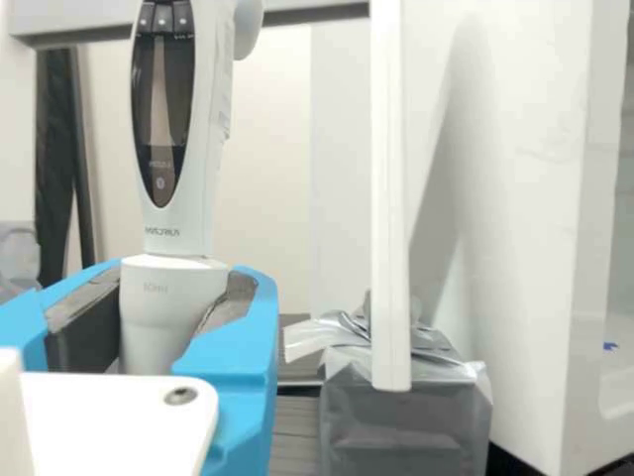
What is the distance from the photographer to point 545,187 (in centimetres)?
25.2

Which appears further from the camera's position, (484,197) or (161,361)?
(484,197)

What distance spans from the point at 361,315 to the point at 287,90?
0.788 meters

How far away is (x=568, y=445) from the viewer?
0.255 metres

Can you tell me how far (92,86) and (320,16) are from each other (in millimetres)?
1048

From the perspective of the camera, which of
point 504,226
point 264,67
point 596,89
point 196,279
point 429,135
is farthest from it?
point 264,67

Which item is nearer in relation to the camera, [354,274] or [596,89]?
[596,89]

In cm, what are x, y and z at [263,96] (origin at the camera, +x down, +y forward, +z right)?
(-33.6, 103.2, -13.8)

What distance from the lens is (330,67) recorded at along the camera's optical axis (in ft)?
1.598

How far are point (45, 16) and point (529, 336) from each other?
0.387 meters

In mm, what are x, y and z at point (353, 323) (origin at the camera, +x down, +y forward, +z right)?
(64, 320, 24)

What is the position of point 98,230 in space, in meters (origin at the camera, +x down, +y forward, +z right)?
(-0.018, 1.139, -0.581)

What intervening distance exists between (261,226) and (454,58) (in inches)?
31.48

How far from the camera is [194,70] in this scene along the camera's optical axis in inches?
4.29

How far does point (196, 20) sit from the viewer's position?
0.108 metres

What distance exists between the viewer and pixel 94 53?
1.104 meters

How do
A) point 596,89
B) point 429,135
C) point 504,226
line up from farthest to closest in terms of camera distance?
point 429,135, point 504,226, point 596,89

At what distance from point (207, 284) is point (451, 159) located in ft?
0.829

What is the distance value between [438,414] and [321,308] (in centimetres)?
29.8

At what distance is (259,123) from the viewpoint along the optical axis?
104.0 centimetres

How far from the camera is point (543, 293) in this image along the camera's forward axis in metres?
0.257

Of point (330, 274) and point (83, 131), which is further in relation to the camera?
point (83, 131)

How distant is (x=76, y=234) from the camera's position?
44.05 inches
